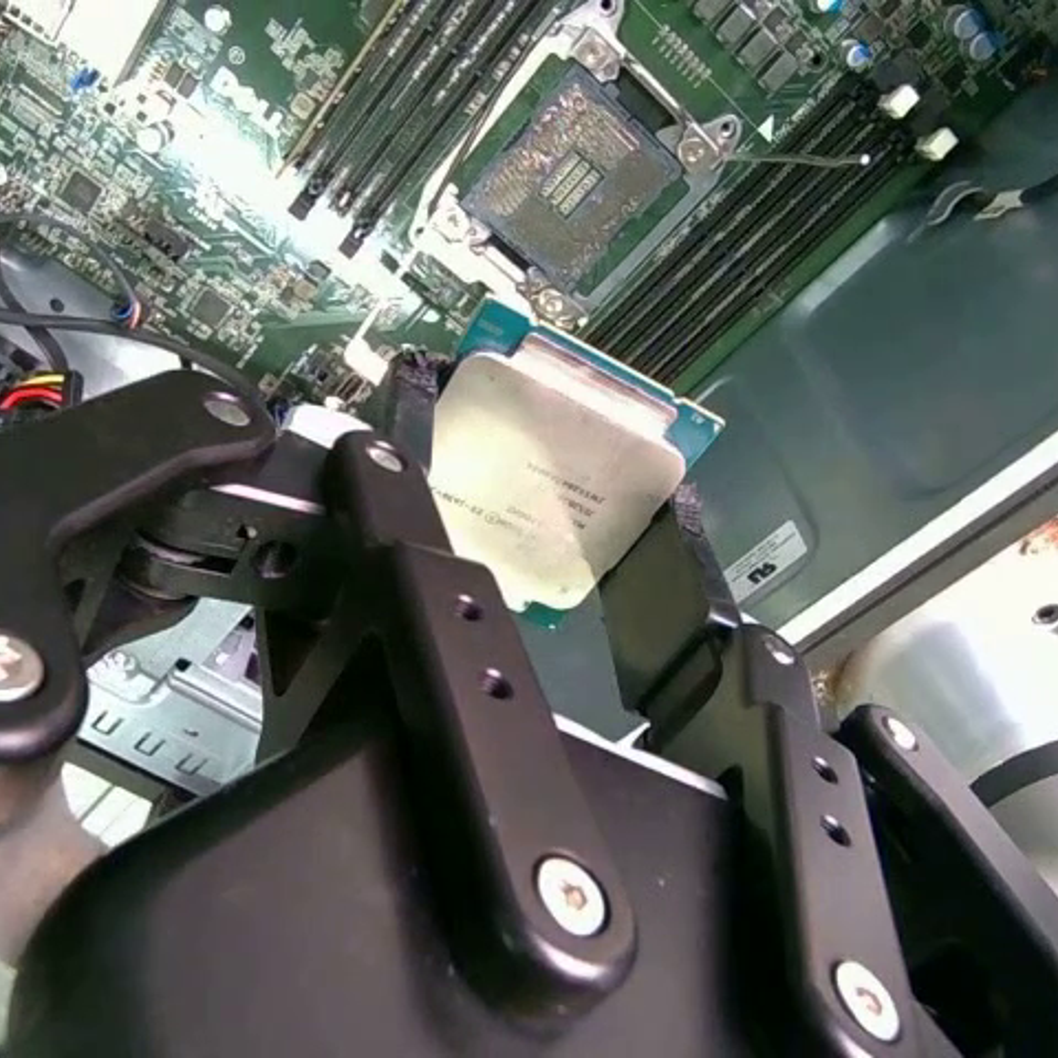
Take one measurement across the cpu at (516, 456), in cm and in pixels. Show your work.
Real size ≈ 4.2 cm
Opposite edges: (435, 410), (643, 529)
Size in the image = √((643 − 435)² + (529 − 410)²) = 240 px
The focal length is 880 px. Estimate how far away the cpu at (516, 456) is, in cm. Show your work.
Distance from the camera = focal length × real size / size in the image = 880 × 4.2 / 240 = 15.4 cm
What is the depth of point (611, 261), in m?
0.316
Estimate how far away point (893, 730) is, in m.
0.114
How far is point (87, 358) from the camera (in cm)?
35.8
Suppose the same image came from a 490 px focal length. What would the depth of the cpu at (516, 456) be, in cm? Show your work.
Distance from the camera = focal length × real size / size in the image = 490 × 4.2 / 240 = 8.6 cm
